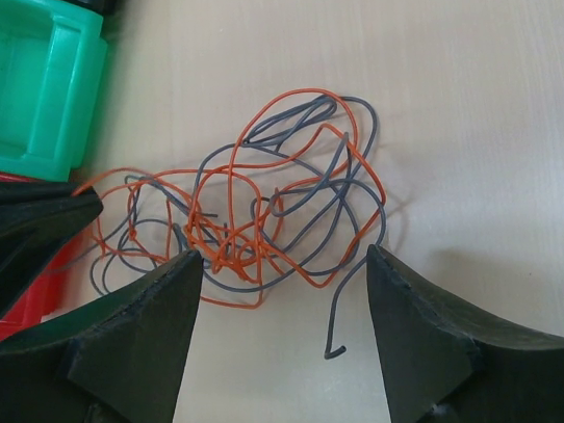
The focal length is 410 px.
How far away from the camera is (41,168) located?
0.286 meters

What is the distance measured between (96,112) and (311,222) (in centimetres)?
20.9

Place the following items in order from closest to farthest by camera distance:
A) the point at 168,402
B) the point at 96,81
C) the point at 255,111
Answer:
the point at 168,402 < the point at 255,111 < the point at 96,81

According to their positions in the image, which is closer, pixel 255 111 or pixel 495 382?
pixel 495 382

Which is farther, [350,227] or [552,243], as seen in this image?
[350,227]

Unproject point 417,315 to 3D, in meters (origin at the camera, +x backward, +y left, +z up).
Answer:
(-0.085, -0.029, -0.022)

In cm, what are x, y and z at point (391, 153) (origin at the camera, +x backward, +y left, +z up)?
(-19.5, -5.3, 2.8)

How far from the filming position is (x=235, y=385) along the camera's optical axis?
23.6cm

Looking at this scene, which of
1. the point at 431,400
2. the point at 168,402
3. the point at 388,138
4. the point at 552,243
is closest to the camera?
the point at 431,400

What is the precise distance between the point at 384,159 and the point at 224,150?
0.332ft

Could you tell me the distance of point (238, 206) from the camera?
24.3 centimetres

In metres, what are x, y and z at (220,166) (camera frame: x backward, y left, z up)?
(-0.251, 0.037, 0.027)

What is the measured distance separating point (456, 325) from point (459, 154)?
0.396ft

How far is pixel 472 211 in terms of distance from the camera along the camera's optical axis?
0.174 metres

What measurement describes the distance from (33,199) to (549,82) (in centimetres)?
23.5

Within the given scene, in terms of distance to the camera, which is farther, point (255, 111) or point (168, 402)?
point (255, 111)

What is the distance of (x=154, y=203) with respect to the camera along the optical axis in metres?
0.281

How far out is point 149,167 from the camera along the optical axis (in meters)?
0.286

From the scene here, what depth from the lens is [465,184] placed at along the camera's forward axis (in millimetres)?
176

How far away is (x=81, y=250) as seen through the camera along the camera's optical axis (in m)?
0.320

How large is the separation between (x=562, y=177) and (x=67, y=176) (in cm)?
29.7

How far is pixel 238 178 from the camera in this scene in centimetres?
24.4

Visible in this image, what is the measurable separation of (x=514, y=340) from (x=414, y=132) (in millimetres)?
140
